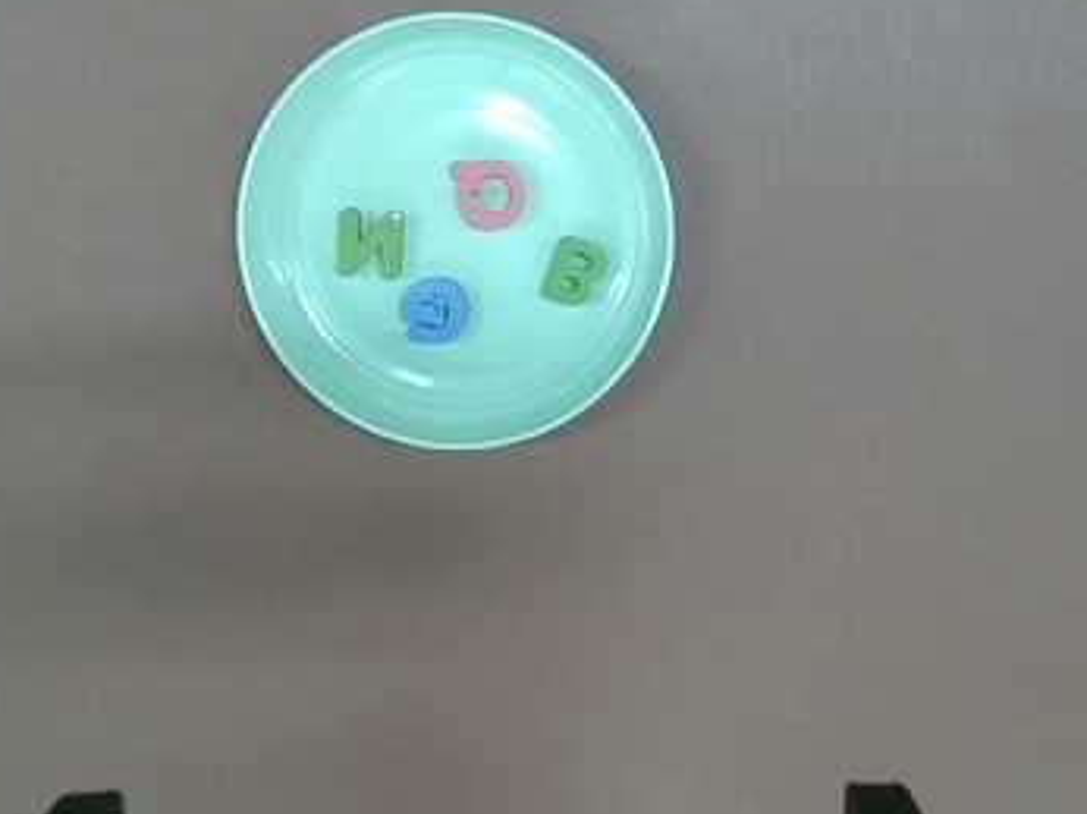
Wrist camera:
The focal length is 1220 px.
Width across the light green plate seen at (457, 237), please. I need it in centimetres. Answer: approximately 19.8 cm
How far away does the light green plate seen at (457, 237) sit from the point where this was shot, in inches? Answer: approximately 22.5 in
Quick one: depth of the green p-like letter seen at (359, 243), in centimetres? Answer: approximately 57.2 cm
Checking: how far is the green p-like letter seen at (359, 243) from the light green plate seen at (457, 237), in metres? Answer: approximately 0.046 m
